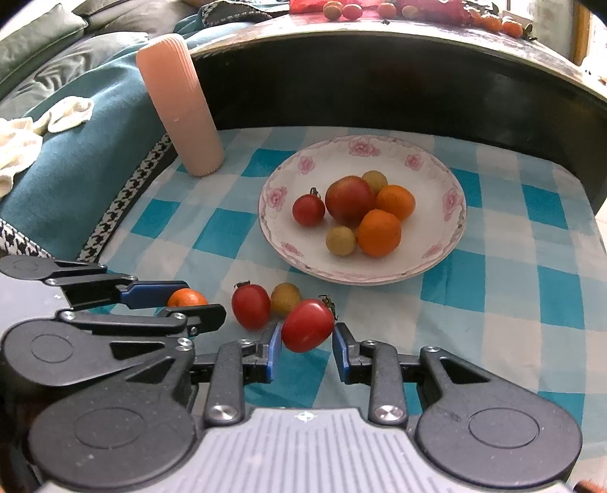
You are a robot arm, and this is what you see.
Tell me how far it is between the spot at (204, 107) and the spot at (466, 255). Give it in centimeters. 32.1
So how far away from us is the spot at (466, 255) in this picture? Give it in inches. 8.6
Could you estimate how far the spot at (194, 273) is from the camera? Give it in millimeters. 260
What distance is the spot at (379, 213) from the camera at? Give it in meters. 0.210
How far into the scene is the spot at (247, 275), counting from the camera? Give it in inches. 9.8
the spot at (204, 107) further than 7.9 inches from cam yes
